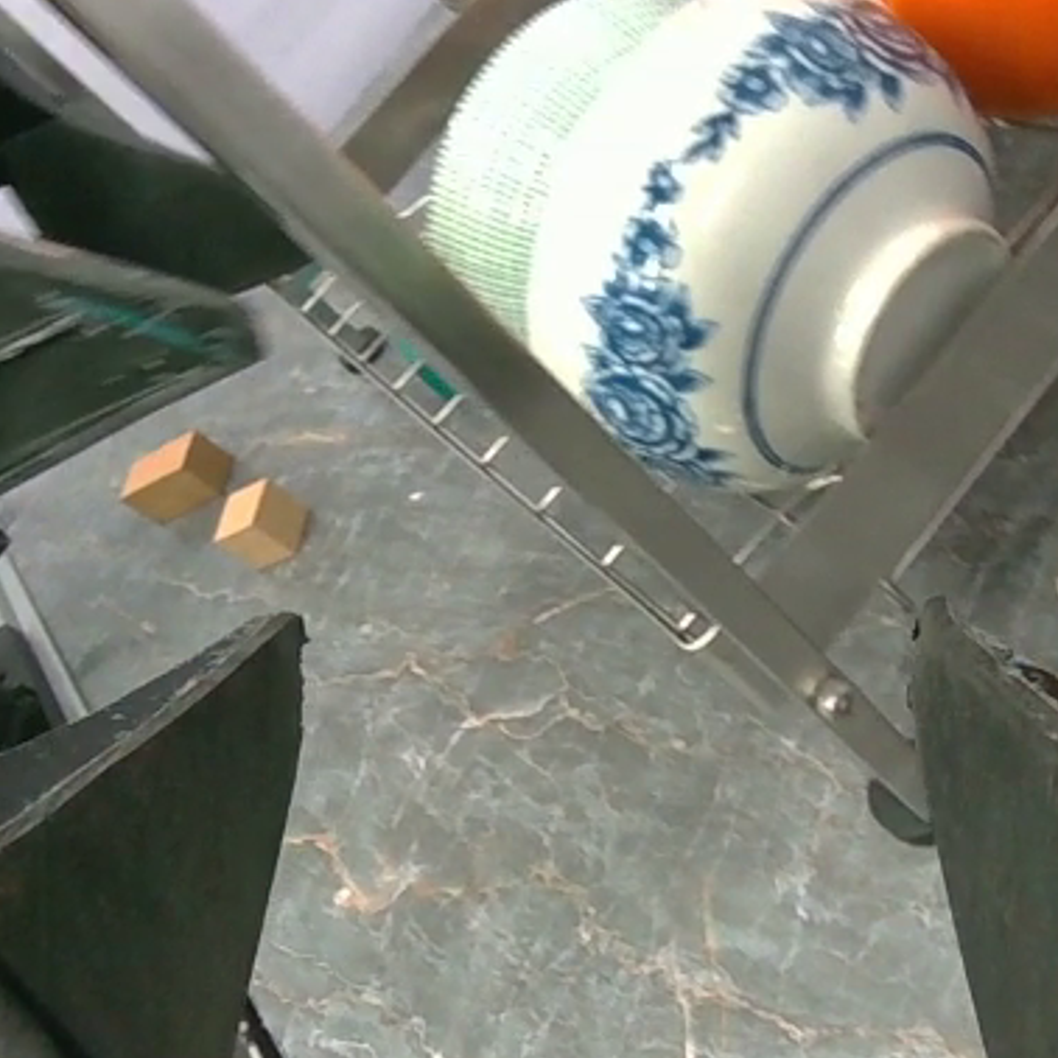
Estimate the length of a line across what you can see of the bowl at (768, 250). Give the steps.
Real span ≈ 8.0 cm
Edges: (600, 99), (921, 365)
Span in the image = √((921 - 600)² + (365 - 99)²) = 417 px
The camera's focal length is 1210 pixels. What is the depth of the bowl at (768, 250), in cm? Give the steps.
Depth = focal length · real span / span in the image = 1210 · 8.0 / 417 = 23.2 cm
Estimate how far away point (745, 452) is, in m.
0.244
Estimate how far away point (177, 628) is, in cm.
53.6
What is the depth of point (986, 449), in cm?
25.5
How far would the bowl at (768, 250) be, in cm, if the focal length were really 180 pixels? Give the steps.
Depth = focal length · real span / span in the image = 180 · 8.0 / 417 = 3.5 cm
